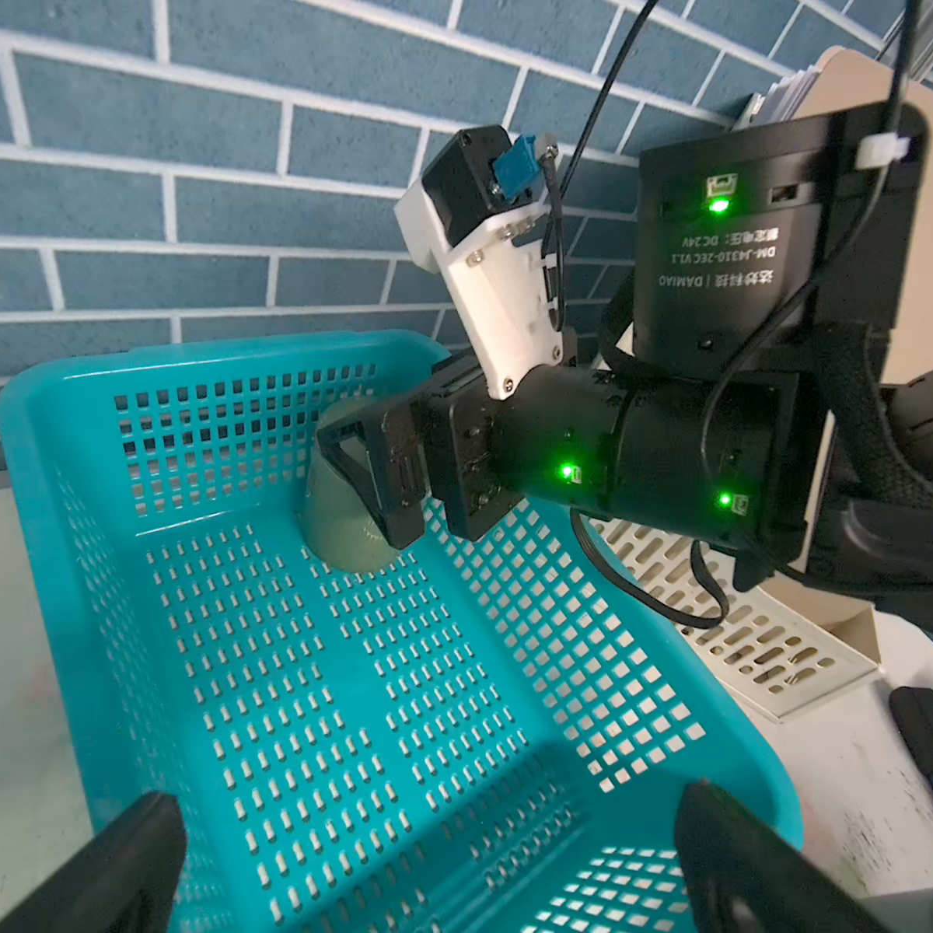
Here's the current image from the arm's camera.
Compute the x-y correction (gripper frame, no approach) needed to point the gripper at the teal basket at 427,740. 0.1in left, 6.8in down
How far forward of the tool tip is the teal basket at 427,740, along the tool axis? Around 6.1in
